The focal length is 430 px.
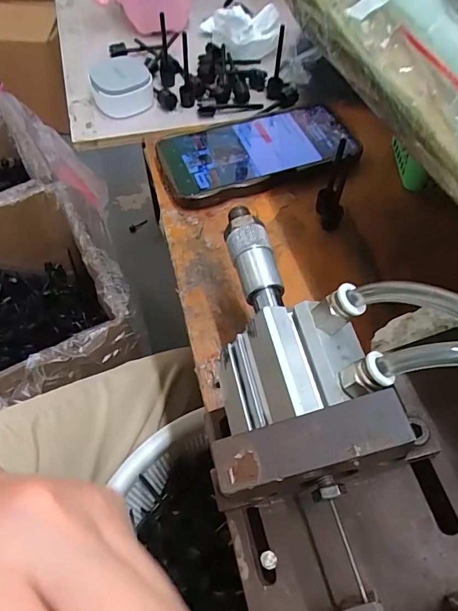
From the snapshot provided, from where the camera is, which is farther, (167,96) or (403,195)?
(167,96)

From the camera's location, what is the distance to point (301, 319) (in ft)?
0.62

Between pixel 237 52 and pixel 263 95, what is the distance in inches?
2.24

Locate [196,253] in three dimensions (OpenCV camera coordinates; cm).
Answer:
(-2.5, -3.9, 32.4)

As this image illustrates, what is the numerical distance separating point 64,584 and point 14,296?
74.9 cm

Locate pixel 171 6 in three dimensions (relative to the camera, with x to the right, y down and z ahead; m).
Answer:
(-0.073, -0.376, 0.553)

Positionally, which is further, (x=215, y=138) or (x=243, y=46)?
(x=243, y=46)

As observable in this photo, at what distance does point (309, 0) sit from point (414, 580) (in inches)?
12.29

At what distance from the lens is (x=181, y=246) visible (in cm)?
32.8

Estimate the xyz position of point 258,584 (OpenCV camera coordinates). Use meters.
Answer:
(0.014, 0.130, 0.194)

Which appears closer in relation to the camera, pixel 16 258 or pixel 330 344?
pixel 330 344

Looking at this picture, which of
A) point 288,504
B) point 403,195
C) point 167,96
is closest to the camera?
point 288,504

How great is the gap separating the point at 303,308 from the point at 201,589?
0.30m

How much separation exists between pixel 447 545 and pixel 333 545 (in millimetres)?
48

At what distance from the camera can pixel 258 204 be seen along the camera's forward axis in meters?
0.35

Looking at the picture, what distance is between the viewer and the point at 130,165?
3.915 feet

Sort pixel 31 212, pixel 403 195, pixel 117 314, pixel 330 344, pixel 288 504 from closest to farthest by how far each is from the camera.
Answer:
1. pixel 330 344
2. pixel 288 504
3. pixel 403 195
4. pixel 117 314
5. pixel 31 212

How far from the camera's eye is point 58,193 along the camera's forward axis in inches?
28.58

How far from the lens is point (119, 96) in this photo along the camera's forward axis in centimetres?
39.3

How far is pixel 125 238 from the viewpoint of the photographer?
123.9 cm

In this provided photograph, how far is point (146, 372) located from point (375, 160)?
0.30 meters

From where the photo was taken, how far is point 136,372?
46.1 centimetres

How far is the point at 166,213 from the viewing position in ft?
1.13
